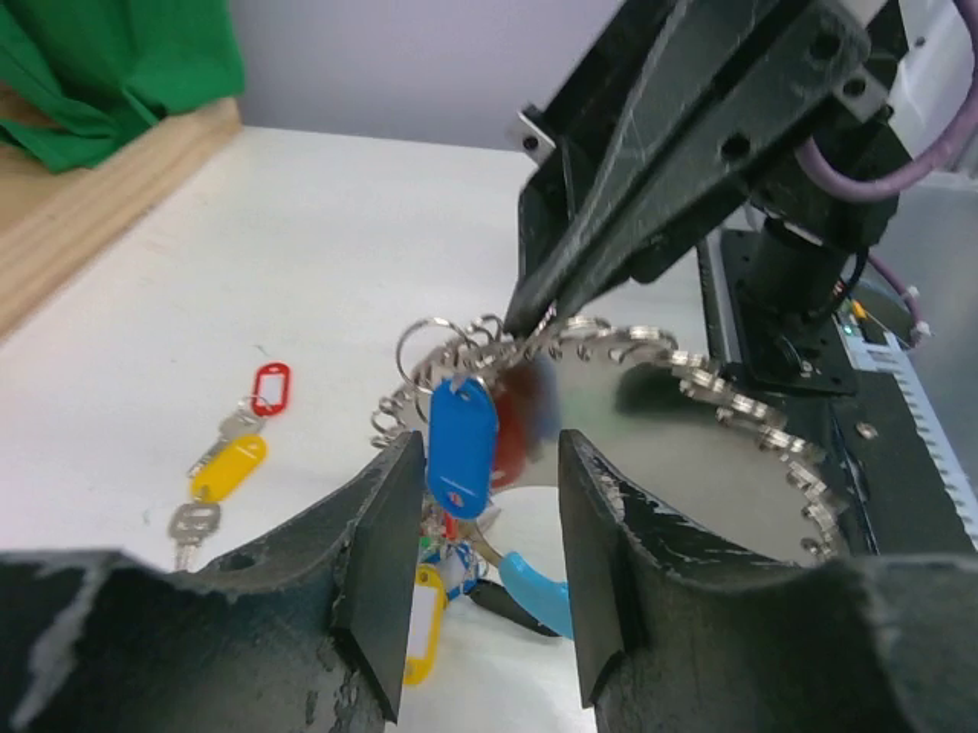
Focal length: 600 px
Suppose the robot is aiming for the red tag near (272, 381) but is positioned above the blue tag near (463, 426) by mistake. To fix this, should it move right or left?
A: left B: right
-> A
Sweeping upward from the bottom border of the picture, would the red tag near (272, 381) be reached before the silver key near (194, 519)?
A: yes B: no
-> B
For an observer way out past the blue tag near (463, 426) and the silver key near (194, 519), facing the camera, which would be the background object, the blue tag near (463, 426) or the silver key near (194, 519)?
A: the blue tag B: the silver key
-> A
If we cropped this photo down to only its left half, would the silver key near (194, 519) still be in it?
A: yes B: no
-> A
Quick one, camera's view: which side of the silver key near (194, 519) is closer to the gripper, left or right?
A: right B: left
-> A
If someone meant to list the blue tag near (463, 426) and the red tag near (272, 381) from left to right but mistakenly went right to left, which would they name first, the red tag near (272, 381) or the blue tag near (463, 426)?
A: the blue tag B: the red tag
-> A
